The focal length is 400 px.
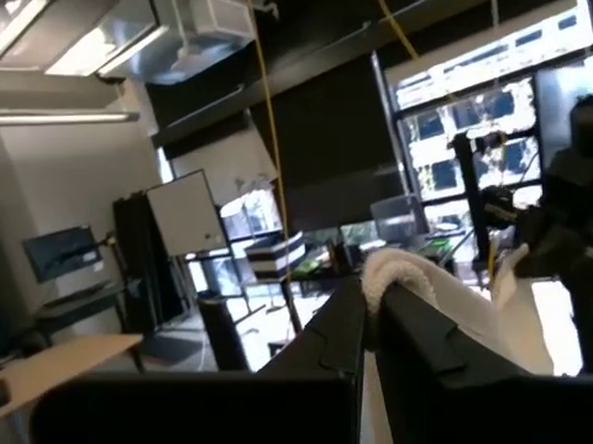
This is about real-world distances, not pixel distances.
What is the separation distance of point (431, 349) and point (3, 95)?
12.859 ft

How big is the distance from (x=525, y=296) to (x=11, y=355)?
341.1 centimetres

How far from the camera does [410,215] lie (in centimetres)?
286.7

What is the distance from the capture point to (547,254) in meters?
0.39

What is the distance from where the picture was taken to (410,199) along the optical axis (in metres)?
2.94

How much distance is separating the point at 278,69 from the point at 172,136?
134.9cm

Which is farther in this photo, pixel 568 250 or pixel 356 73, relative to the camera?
pixel 356 73

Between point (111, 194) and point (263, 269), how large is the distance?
1.96 m

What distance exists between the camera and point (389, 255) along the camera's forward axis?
10.6 cm

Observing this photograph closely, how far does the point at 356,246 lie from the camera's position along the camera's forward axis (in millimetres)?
2739

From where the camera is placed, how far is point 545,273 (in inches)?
15.13

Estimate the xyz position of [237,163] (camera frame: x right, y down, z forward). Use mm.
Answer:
(-526, -534, 3709)

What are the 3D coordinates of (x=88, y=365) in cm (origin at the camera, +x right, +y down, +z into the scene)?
(-107.3, 74.7, 214.2)

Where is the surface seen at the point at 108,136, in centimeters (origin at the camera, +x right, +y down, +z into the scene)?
(-177.5, -81.3, 393.4)

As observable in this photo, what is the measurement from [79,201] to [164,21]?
1930mm

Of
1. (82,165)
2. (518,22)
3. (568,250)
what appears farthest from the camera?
(82,165)

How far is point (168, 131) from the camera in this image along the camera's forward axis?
3992 mm

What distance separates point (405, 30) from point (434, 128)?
700 mm

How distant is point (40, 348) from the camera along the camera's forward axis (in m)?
2.96

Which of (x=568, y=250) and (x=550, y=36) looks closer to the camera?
(x=568, y=250)

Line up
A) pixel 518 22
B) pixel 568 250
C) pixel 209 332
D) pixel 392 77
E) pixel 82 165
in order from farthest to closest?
pixel 82 165 → pixel 392 77 → pixel 518 22 → pixel 209 332 → pixel 568 250

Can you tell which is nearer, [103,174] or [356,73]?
[356,73]

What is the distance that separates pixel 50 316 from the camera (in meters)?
3.00
